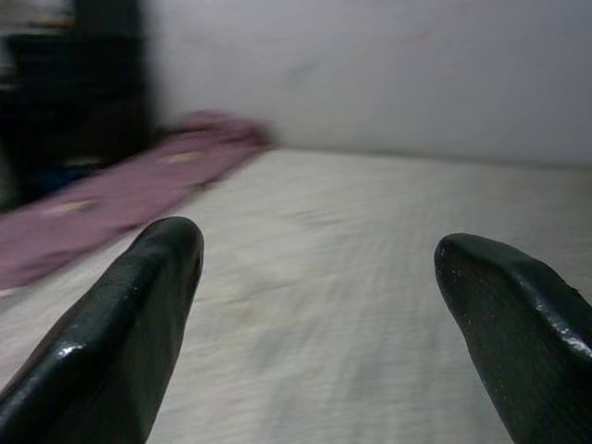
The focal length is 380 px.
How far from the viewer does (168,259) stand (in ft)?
0.25

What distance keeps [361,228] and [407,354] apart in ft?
1.35

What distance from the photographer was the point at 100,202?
1073 millimetres

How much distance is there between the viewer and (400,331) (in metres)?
0.64

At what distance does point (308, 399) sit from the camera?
0.52 metres

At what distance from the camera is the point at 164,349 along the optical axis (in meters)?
0.08

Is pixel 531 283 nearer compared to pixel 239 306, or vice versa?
pixel 531 283

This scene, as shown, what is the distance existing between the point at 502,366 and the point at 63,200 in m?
1.26

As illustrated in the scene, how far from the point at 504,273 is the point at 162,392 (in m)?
0.07

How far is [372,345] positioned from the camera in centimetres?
60.8

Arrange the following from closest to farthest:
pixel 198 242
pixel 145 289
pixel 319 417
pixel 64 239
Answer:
pixel 145 289 → pixel 198 242 → pixel 319 417 → pixel 64 239

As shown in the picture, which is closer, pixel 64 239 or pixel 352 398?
pixel 352 398

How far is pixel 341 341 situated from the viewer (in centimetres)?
61.5

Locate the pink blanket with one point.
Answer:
[130, 190]

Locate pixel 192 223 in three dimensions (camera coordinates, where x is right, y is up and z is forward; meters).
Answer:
(-0.028, -0.001, 0.101)

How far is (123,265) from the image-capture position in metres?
0.07

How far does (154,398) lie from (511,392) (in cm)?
6.9

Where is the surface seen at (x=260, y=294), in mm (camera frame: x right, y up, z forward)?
(-73, -142, 729)
